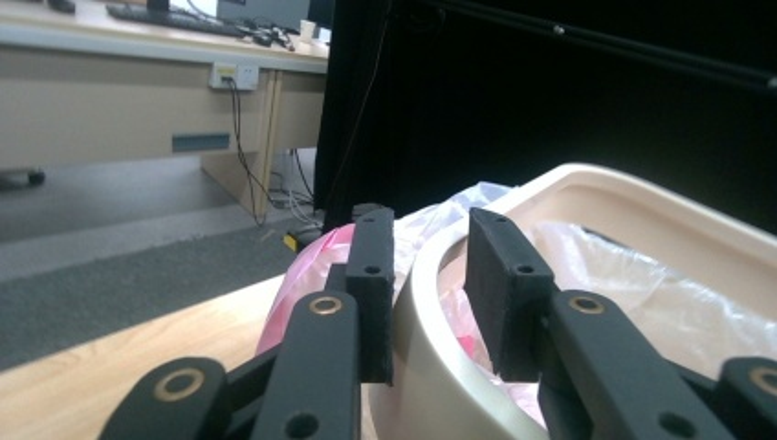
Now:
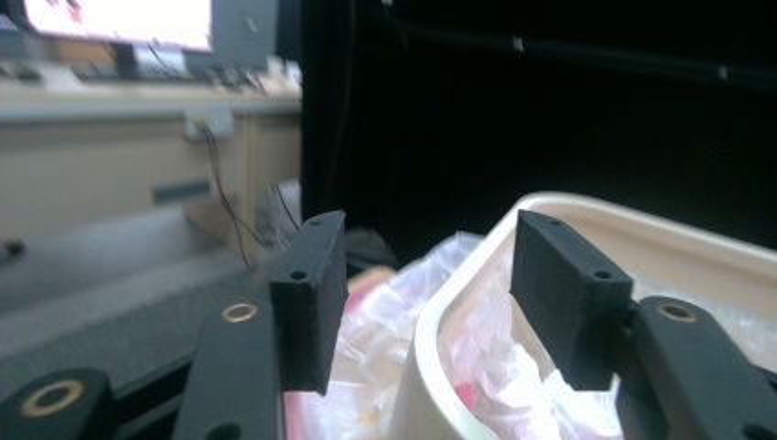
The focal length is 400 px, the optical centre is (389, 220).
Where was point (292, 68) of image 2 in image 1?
[324, 34]
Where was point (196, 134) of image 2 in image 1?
[221, 85]
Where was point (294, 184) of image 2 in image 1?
[312, 148]
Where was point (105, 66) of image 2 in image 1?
[138, 6]
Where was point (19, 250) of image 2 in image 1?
[39, 180]
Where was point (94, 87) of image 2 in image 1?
[124, 24]
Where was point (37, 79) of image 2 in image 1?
[70, 9]
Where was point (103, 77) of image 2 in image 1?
[134, 16]
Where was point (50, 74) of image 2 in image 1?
[83, 6]
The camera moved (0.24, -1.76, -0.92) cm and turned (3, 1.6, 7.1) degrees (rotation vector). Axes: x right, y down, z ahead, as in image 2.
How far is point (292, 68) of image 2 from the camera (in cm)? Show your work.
Match in image 1: (324, 34)
Lens distortion: small
Without the rotation = (324, 34) rotated by (-3, -1.6, -7.1) degrees = (293, 68)
Disparity in x = 293 - 292 = 1 px, too small to triangulate
Depth by eye ≈ 193.7 cm
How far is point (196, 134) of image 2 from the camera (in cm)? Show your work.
Match in image 1: (221, 85)
Lens distortion: small
Without the rotation = (221, 85) rotated by (-3, -1.6, -7.1) degrees = (196, 129)
Disparity in y = 129 - 134 = -5 px, too small to triangulate
Depth by eye ≈ 136.4 cm
